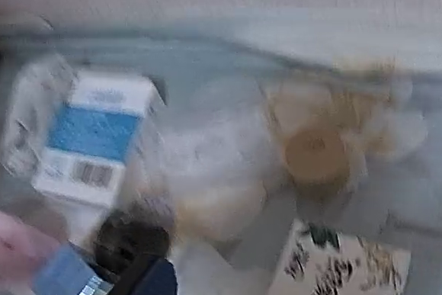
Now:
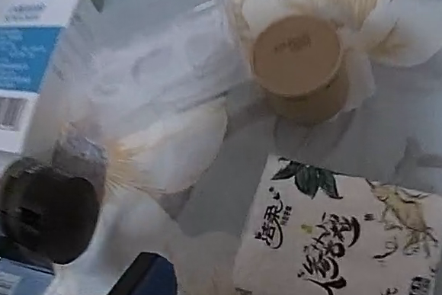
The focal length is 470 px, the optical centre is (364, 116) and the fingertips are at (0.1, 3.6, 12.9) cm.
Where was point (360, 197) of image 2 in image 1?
[352, 248]
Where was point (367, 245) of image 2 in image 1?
[356, 280]
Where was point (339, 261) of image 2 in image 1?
[338, 289]
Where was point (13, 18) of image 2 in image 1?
[97, 101]
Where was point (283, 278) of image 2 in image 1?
out of view
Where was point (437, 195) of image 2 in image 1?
[404, 250]
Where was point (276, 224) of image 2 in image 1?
[299, 264]
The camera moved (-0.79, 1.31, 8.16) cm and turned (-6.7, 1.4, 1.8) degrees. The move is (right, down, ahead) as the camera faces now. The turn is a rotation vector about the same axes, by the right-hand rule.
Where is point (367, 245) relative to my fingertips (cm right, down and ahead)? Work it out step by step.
Same point in image 1: (356, 280)
Lens distortion: too large to triangulate
Depth by eye: about 13.9 cm
Right of the camera = (x - centre x) * depth / focal length = (367 - 364) * 13.9 / 470 = 0.1 cm
Down from the camera = (y - centre y) * depth / focal length = (245 - 116) * 13.9 / 470 = 3.8 cm
Offset = (right, down, depth) - fingertips = (0.1, 3.8, 13.9) - (0.1, 3.6, 12.9) = (0.0, 0.2, 1.0) cm
Is that point where the fingertips would close? maybe
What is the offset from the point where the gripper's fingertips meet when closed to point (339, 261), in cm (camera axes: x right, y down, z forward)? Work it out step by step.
Same point in image 1: (338, 289)
Lens distortion: too large to triangulate
Depth by eye: about 13.7 cm
Right of the camera: about -0.8 cm
Down from the camera: about 4.4 cm
Offset = (right, down, depth) - fingertips = (-0.8, 4.4, 13.7) - (0.1, 3.6, 12.9) = (-0.9, 0.8, 0.8) cm
Is that point where the fingertips would close? maybe
